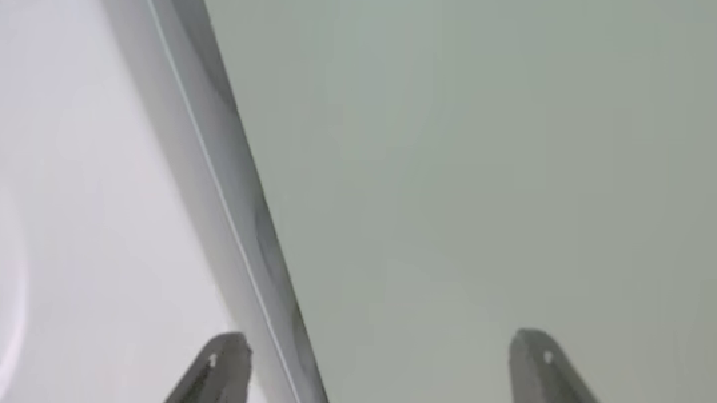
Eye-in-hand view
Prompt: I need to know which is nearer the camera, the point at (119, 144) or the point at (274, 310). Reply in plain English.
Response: That would be the point at (119, 144).

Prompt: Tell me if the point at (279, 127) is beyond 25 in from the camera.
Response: No

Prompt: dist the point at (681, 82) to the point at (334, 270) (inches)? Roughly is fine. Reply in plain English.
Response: roughly 8 in

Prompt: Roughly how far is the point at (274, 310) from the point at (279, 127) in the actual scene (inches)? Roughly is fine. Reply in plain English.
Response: roughly 4 in

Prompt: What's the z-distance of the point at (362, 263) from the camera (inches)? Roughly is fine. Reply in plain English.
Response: Approximately 14 in.

